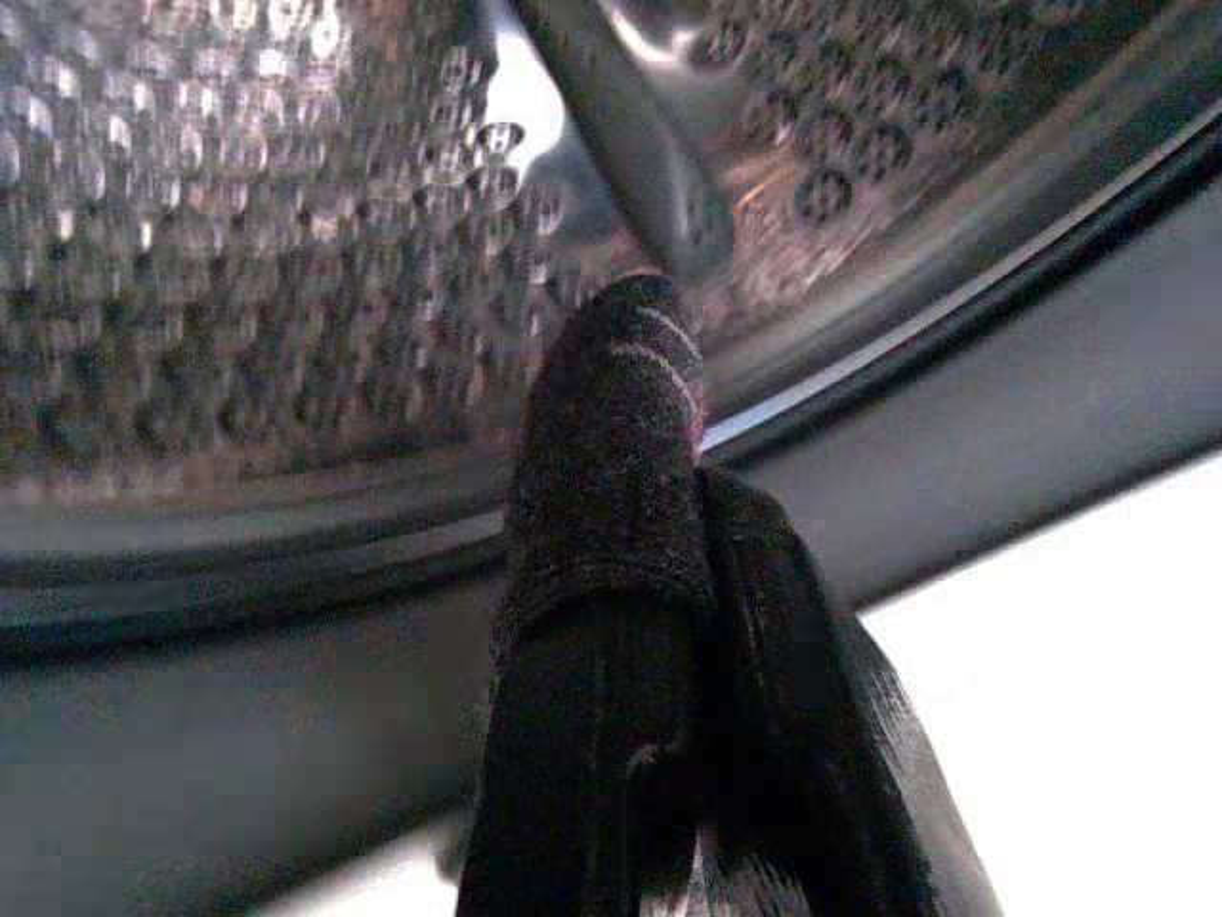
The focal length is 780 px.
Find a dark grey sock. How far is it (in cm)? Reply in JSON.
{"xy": [604, 505], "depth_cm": 7.1}
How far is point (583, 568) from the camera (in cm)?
6.6
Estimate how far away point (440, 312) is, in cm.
31.5
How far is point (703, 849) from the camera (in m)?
0.07
